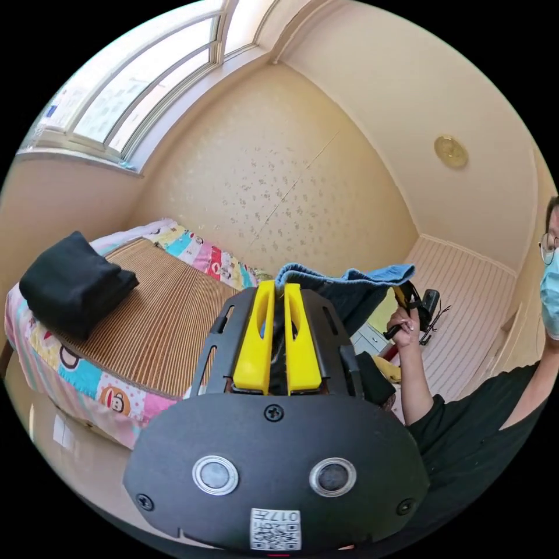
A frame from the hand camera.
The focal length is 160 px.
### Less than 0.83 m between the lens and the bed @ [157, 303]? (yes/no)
yes

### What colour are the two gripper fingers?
Bright yellow.

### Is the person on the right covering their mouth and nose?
Yes, with a mask.

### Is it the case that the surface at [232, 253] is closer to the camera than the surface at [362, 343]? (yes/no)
yes

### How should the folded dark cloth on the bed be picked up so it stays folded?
Grip all its layers together and lift gently.

